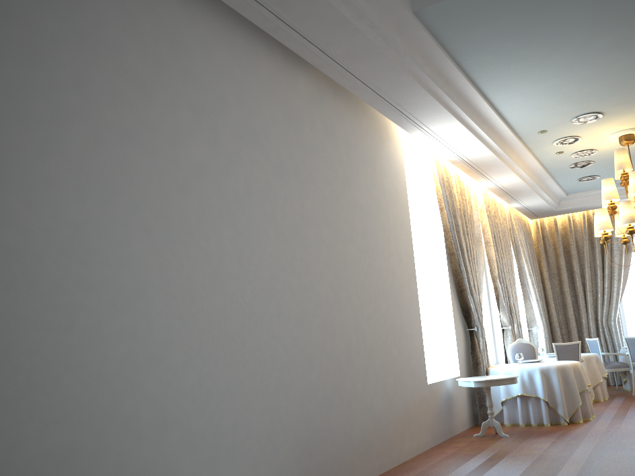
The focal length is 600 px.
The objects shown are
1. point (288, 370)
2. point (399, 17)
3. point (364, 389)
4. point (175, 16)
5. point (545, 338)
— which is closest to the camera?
point (175, 16)

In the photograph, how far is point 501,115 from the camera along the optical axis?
27.2ft

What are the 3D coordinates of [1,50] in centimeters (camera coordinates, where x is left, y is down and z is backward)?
(169, -100, -320)

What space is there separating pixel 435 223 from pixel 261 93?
188 inches

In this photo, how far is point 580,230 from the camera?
14384 mm

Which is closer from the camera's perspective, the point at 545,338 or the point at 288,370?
the point at 288,370

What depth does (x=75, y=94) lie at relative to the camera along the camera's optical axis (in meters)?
3.58

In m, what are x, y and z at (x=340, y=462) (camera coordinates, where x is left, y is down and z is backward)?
(-0.22, 2.09, -5.54)

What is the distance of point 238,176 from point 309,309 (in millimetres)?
1440

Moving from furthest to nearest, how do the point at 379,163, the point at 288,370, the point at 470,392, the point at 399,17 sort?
the point at 470,392 → the point at 379,163 → the point at 399,17 → the point at 288,370

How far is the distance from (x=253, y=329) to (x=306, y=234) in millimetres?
1267

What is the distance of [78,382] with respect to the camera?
3290 millimetres

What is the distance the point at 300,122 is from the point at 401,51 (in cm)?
121

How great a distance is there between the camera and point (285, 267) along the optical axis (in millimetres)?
5256

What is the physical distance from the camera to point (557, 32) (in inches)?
240

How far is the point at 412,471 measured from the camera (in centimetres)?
620

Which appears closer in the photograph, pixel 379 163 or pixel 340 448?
pixel 340 448

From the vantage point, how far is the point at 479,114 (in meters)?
8.00

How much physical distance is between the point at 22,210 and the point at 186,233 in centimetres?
124

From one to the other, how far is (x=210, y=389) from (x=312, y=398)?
4.49 feet

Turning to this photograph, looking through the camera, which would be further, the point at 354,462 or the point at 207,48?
the point at 354,462

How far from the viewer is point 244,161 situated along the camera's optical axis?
497cm

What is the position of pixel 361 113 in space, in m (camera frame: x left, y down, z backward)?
(-0.54, -1.52, -7.25)
